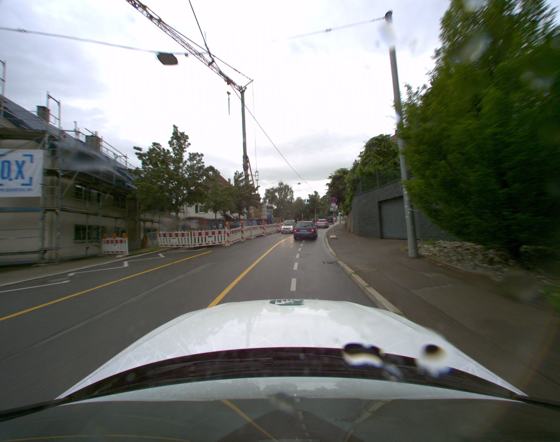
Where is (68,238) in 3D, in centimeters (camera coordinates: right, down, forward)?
(-1344, 115, 1308)

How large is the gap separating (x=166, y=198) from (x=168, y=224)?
12.0m

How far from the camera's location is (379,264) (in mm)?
6252

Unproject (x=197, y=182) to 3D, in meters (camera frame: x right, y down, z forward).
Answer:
(-6.00, -2.57, 14.52)

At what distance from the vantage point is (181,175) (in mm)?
14678

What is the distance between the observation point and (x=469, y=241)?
5252mm

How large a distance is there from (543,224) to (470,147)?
185cm

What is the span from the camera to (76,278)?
242 inches

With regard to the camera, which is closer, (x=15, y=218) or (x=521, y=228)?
(x=521, y=228)

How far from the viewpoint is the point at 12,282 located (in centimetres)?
625

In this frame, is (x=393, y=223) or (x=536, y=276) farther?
(x=393, y=223)

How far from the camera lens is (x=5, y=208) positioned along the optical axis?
451 inches

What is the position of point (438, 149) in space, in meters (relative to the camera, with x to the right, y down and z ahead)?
(3.44, -1.54, 4.66)

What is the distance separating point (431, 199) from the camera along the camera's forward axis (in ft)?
17.7

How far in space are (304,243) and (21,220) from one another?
16.0 metres

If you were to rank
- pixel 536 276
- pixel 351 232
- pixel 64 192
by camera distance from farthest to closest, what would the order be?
pixel 351 232 > pixel 64 192 > pixel 536 276

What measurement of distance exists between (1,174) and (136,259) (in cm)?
835

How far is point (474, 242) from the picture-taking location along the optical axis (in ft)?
17.2

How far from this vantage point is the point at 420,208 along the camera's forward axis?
553 centimetres

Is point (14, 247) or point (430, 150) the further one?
point (14, 247)

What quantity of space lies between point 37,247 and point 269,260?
13.6m

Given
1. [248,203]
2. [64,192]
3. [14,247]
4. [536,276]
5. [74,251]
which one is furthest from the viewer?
[248,203]

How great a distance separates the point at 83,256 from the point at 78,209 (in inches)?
172
